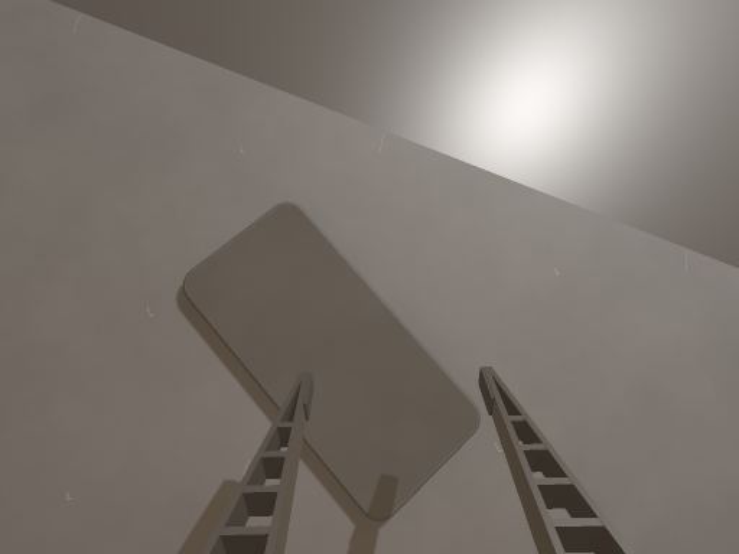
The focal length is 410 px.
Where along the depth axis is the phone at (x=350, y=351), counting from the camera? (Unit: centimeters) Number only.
21.0

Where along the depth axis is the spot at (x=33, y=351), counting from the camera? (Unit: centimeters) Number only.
20.6

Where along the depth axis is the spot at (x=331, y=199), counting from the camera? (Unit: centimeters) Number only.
23.5

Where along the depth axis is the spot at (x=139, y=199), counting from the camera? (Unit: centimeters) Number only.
22.6

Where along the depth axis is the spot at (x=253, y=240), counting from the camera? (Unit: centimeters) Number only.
21.8

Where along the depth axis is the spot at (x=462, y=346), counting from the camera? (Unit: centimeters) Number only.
22.4

